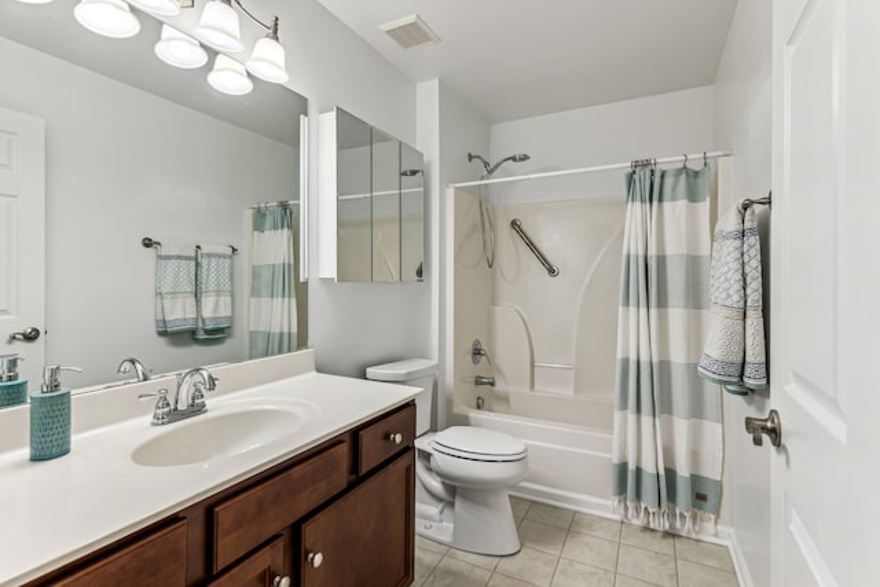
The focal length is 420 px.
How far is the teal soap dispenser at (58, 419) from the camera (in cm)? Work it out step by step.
Edge pixels: (58, 365), (45, 460)
Physical size ≈ 20.6 cm
Apparent size = √((58 - 45)² + (460 - 365)²) = 96 px
Depth = focal length × physical size / apparent size = 420 × 20.6 / 96 = 90.1 cm
